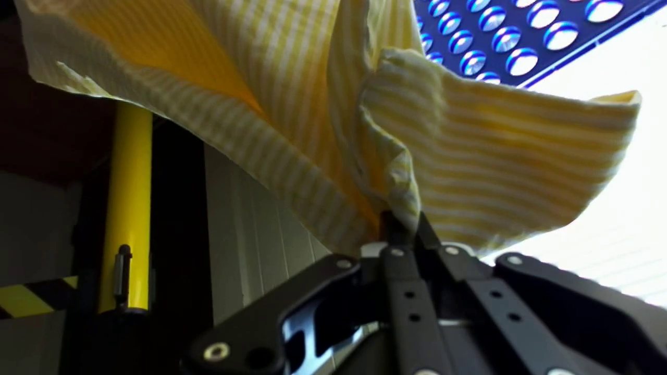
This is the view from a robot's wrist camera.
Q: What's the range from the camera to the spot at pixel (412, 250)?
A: ~5.2 inches
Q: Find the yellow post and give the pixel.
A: (129, 208)
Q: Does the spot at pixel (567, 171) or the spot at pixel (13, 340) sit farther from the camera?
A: The spot at pixel (13, 340)
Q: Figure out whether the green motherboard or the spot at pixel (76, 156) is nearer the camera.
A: Not in frame
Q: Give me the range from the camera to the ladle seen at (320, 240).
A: Not in the image
